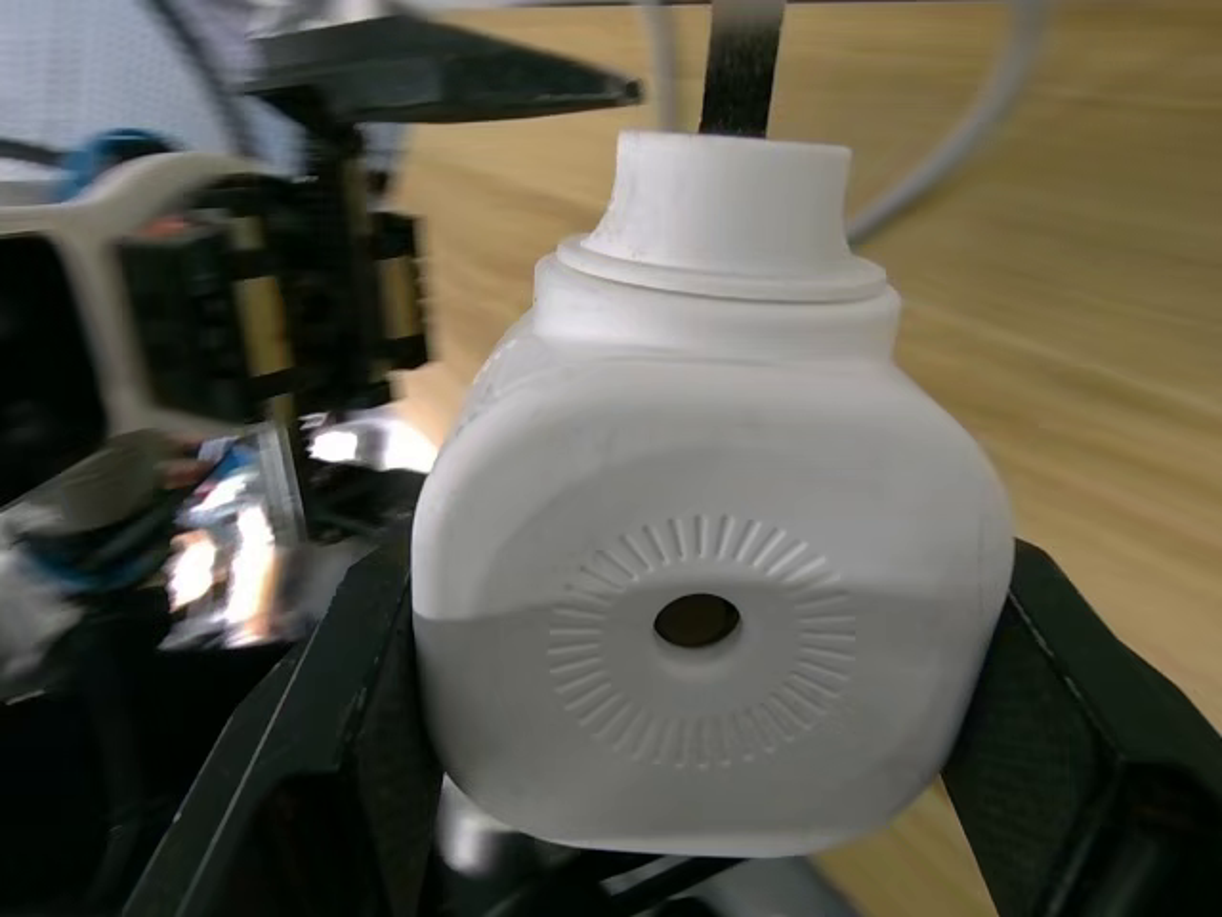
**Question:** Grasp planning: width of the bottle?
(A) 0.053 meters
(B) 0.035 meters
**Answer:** A

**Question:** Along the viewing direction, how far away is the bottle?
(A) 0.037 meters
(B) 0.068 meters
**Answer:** B

